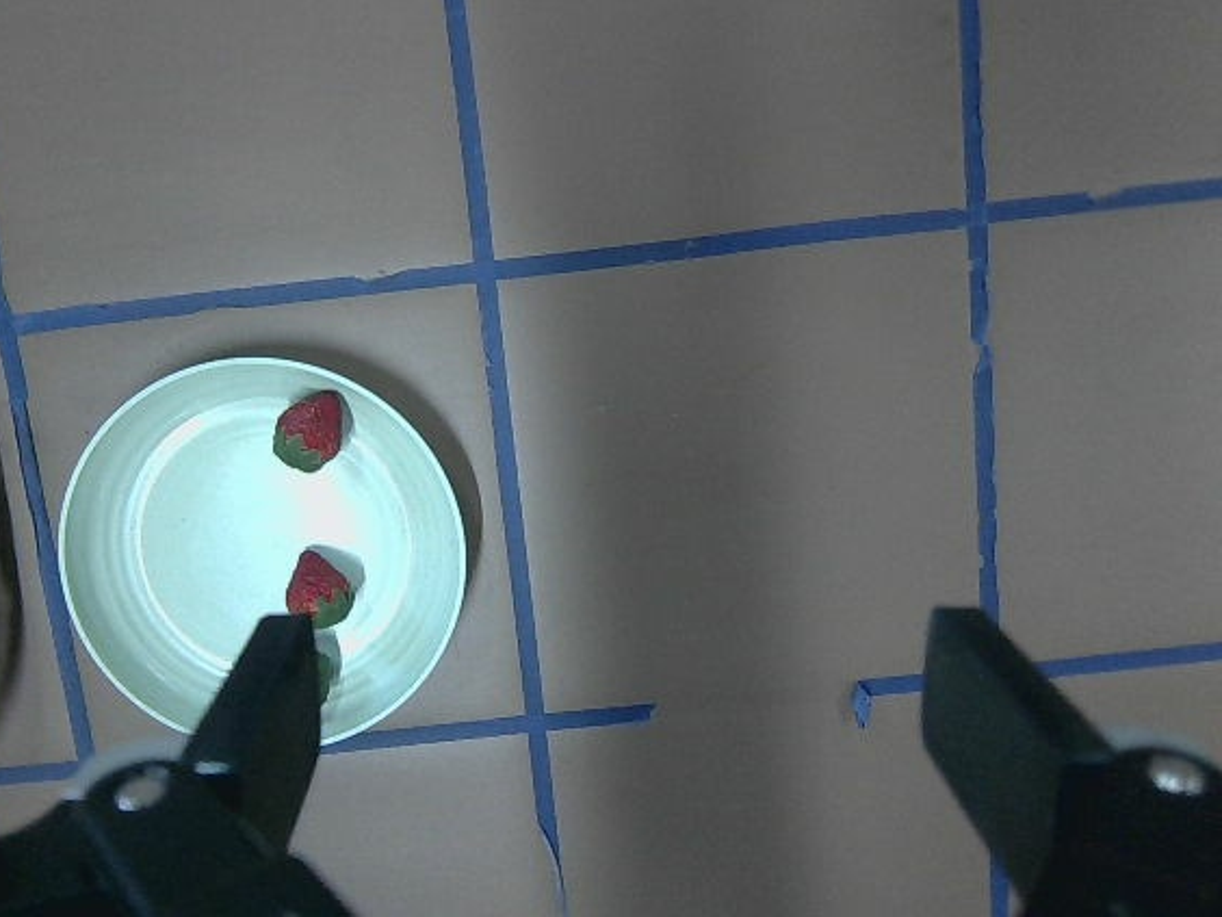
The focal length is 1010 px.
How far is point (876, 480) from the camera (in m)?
0.507
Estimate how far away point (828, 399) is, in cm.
50.0
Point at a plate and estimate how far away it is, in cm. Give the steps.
Pixel: (161, 527)
Edges: (58, 527), (466, 567)
Size in pixels = √((466 − 58)² + (567 − 527)²) = 410 px
Actual size ≈ 19.6 cm
Depth = focal length × actual size / size in pixels = 1010 × 19.6 / 410 = 48.3 cm
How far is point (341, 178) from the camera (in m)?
0.482
